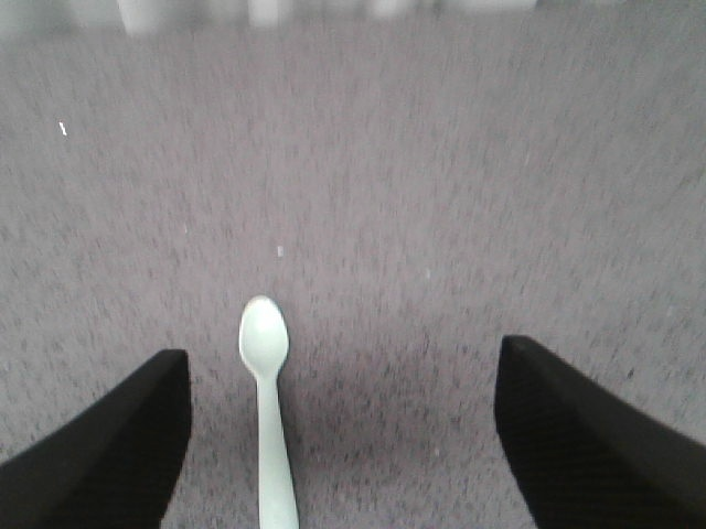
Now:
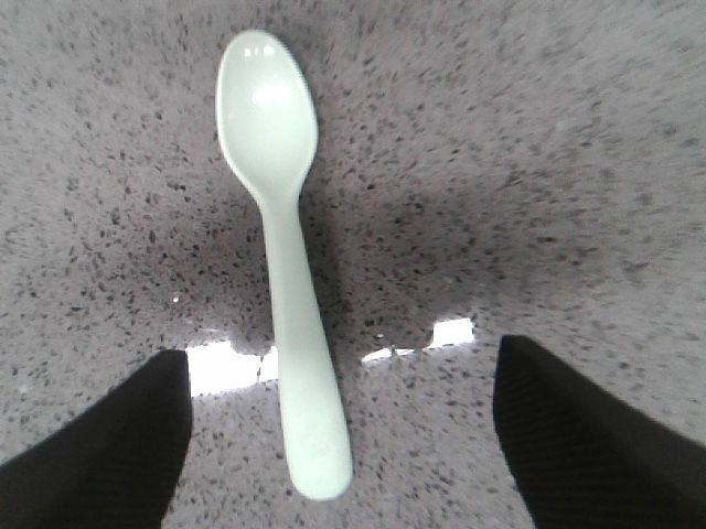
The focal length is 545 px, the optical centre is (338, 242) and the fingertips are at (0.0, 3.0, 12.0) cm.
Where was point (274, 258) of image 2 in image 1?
[262, 406]
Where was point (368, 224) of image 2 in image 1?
[313, 392]
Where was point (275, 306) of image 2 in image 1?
[260, 435]
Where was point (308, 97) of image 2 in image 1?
[284, 328]
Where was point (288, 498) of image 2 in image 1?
out of view
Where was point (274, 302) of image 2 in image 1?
[259, 433]
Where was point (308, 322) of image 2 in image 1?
[277, 443]
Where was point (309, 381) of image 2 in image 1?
[276, 479]
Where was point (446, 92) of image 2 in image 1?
[353, 327]
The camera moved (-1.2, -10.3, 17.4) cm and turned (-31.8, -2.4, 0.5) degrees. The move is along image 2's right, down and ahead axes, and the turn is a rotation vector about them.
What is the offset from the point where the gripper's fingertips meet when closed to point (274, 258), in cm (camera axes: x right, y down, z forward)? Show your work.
Same point in image 1: (262, 406)
Lens distortion: small
Corrected for the turn = (262, 406) rotated by (31.8, 2.4, -0.5) degrees = (286, 96)
Parallax in y = 96 − 258 = -162 px
Pixels from centre = 96 − 242 = -146 px
Depth = (focal length × move down − pixels from centre × move ahead) ÷ parallax = (545 × (-10.3) − (-146) × 17.4) ÷ (-162) = (-5613.5 − (-2540.4)) ÷ (-162) = -3073.1 ÷ (-162) = 19.0 cm
Right of the camera = (x − centre x) × depth ÷ focal length = (274 − 338) × 19.0 ÷ 545 = -2.2 cm
Down from the camera = (y − centre y) × depth ÷ focal length = (258 − 242) × 19.0 ÷ 545 = 0.6 cm
Offset = (right, down, depth) − fingertips = (-2.2, 0.6, 19.0) − (0.0, 3.0, 12.0) = (-2.2, -2.4, 7.0) cm
Between the fingers? no
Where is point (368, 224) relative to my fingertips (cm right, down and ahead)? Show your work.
Same point in image 1: (313, 392)
Lens distortion: small
Corrected for the turn = (313, 392) rotated by (31.8, 2.4, -0.5) degrees = (336, 82)
Parallax in y = 82 − 224 = -142 px
Pixels from centre = 82 − 242 = -160 px
Depth = (focal length × move down − pixels from centre × move ahead) ÷ parallax = (545 × (-10.3) − (-160) × 17.4) ÷ (-142) = (-5613.5 − (-2784)) ÷ (-142) = -2829.5 ÷ (-142) = 19.9 cm
Right of the camera = (x − centre x) × depth ÷ focal length = (368 − 338) × 19.9 ÷ 545 = 1.1 cm
Down from the camera = (y − centre y) × depth ÷ focal length = (224 − 242) × 19.9 ÷ 545 = -0.7 cm
Offset = (right, down, depth) − fingertips = (1.1, -0.7, 19.9) − (0.0, 3.0, 12.0) = (1.1, -3.7, 7.9) cm
Between the fingers? no
